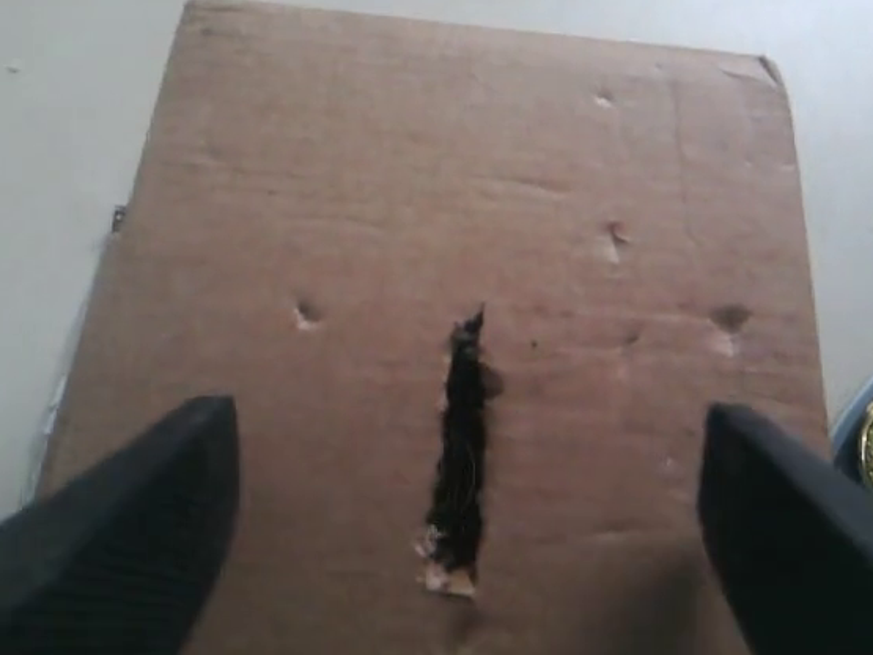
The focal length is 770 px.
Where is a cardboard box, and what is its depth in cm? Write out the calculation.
Pixel: (354, 180)
Opposite edges: (89, 318), (821, 395)
Span in pixels = √((821 - 89)² + (395 - 318)²) = 736 px
Real span ≈ 13.4 cm
Depth = focal length × real span / span in pixels = 770 × 13.4 / 736 = 14.0 cm
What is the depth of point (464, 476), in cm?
13.4
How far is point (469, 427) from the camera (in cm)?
13.7
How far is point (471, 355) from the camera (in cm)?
14.2
